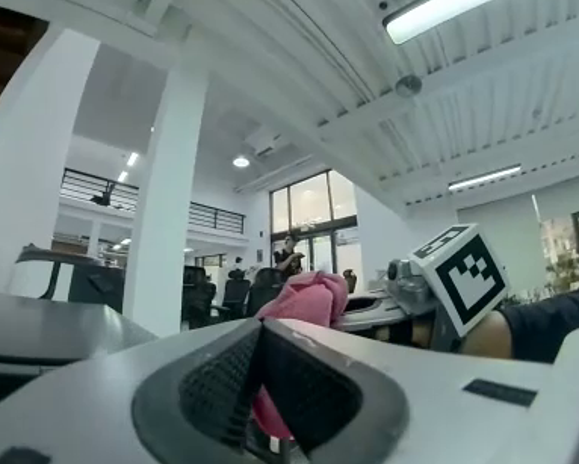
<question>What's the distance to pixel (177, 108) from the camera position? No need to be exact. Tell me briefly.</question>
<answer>Estimated at 3 feet.</answer>
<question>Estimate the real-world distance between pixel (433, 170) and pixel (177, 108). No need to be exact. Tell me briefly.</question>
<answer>It comes to 12 feet.</answer>
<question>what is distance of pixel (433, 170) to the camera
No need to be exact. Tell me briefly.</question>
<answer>Pixel (433, 170) sits about 11 feet away.</answer>
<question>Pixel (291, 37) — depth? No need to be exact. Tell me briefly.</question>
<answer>The camera is 4 feet from pixel (291, 37).</answer>
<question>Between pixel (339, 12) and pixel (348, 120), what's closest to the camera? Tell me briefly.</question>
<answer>That would be pixel (339, 12).</answer>
